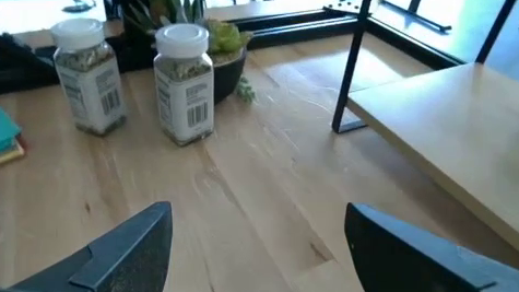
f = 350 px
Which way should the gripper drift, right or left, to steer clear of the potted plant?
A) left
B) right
B)
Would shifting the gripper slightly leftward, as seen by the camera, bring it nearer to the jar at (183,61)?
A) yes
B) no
A)
